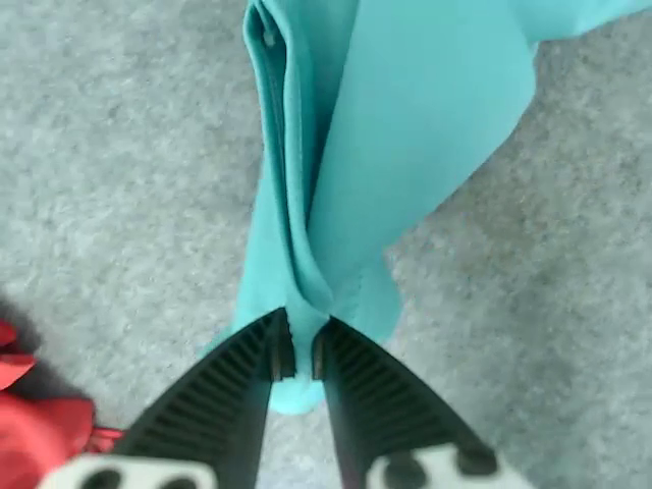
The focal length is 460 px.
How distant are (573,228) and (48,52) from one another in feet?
0.871

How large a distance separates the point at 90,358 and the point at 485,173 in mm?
236

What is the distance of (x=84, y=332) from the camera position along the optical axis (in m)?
0.260

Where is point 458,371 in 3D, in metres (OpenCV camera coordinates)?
(0.071, 0.066, 0.242)

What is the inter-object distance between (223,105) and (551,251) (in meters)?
0.172

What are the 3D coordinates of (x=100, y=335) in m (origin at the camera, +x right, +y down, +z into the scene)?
(-0.126, 0.051, 0.260)

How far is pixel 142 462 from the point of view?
0.076 metres

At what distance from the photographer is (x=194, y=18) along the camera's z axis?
212 mm

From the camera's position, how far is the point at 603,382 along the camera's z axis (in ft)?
0.766

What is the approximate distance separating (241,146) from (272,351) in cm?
13.3

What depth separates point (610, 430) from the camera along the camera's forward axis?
23.5 cm

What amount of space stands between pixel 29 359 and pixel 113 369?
4.4cm

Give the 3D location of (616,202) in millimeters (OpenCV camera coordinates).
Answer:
(135, -20, 212)

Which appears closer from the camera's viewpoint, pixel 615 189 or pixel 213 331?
pixel 615 189

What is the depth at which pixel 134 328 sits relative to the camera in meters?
0.256

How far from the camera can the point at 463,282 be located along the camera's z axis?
23.0 cm

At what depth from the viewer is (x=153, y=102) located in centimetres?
22.4

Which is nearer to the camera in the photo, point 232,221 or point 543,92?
point 543,92

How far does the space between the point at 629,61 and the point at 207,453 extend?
0.223 m

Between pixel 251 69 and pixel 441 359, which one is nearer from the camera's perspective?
pixel 251 69

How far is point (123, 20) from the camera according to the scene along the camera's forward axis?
216mm
